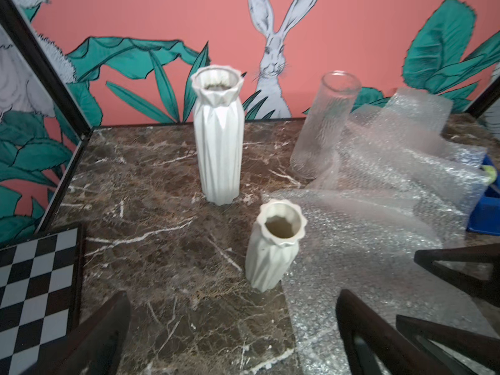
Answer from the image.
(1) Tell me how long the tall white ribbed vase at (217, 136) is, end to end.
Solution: 23.9 cm.
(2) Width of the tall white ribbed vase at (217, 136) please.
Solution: 7.4 cm.
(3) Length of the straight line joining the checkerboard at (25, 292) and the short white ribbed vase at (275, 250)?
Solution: 38.4 cm.
